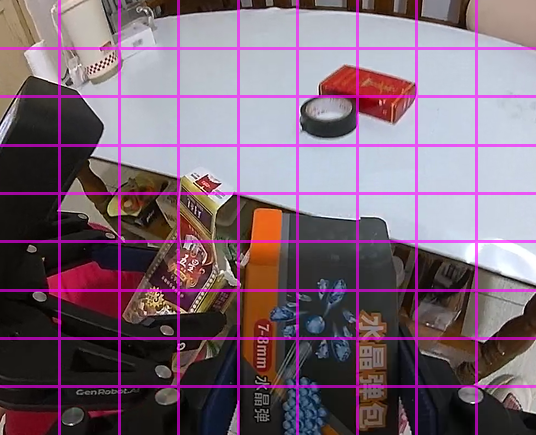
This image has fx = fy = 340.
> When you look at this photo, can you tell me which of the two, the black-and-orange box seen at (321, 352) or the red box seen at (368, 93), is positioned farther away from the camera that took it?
It's the red box.
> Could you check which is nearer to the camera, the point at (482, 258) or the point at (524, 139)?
Should be the point at (482, 258).
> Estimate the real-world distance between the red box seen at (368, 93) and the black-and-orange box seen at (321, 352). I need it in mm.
Estimated: 274 millimetres.
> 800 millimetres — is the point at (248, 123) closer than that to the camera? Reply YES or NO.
YES.
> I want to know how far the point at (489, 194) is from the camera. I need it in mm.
I'd estimate 228 millimetres.
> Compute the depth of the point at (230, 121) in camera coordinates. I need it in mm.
I'd estimate 353 millimetres.
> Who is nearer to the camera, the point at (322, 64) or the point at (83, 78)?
The point at (322, 64), it seems.
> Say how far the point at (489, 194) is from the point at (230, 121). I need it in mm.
Roughly 263 millimetres.
